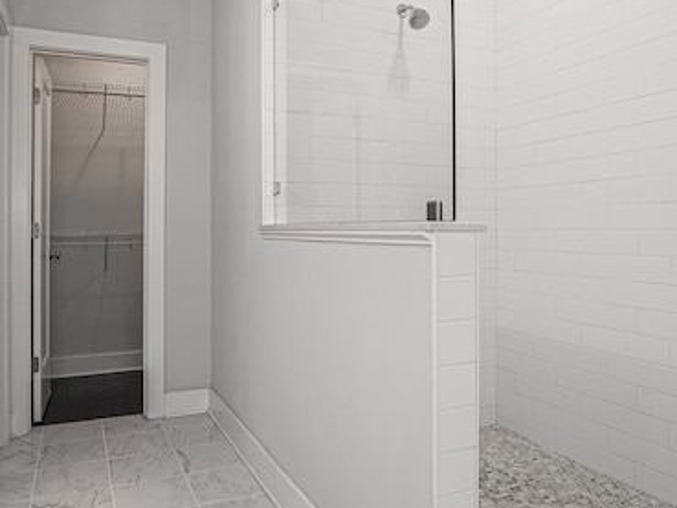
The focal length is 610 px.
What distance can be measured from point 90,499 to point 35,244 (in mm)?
1460

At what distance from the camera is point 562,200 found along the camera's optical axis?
107 inches

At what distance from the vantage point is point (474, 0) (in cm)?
307

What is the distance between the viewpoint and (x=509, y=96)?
3025mm

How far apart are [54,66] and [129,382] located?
233 cm

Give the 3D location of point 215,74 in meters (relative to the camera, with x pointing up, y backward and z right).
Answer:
(0.99, -3.31, -0.67)

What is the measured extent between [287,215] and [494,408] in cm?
161

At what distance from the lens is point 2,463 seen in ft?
8.82

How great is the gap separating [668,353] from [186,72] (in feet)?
8.91

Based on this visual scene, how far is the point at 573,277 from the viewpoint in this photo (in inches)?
105

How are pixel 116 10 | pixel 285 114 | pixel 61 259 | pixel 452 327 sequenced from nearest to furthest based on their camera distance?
pixel 452 327
pixel 285 114
pixel 116 10
pixel 61 259

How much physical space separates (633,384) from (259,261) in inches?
61.0

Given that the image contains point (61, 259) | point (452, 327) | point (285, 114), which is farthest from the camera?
point (61, 259)

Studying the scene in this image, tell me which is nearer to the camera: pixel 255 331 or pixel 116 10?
pixel 255 331

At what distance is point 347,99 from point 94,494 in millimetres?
1795

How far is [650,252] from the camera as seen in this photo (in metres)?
2.31

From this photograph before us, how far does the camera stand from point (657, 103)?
2.27 meters

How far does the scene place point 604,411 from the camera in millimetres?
2519

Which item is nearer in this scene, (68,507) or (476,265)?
(476,265)

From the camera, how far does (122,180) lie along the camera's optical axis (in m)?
4.65

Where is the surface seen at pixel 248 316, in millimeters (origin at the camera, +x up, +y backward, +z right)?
(-271, -2679, -393)

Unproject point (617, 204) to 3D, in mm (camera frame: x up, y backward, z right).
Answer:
(202, -2459, 1125)

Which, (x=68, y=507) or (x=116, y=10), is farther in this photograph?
(x=116, y=10)
